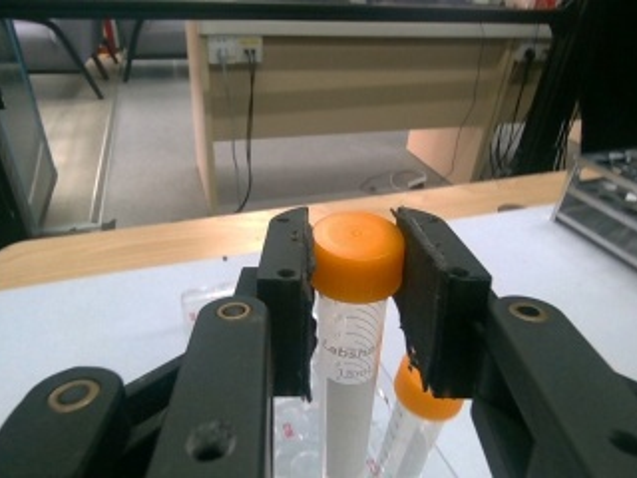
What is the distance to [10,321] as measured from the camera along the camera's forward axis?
29.5 cm

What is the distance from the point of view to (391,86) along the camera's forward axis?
1.579 m

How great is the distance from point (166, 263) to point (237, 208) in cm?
142.4

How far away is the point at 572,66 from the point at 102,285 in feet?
4.849

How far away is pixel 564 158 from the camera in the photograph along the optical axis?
150.9 centimetres

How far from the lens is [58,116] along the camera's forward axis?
8.562ft

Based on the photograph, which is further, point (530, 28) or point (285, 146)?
point (285, 146)

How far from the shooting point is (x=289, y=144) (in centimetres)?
242.0

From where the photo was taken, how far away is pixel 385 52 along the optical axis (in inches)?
59.25

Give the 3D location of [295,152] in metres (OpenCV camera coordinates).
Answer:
(-0.125, -0.468, 2.337)

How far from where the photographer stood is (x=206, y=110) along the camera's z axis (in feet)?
4.758

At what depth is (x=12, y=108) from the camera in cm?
130.9

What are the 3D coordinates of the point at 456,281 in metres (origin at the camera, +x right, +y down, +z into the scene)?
(0.024, 0.008, 0.077)

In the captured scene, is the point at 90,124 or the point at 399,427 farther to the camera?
the point at 90,124

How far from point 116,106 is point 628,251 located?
3057 millimetres

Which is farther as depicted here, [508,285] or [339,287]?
[508,285]

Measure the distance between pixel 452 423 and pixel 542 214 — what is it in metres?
0.306
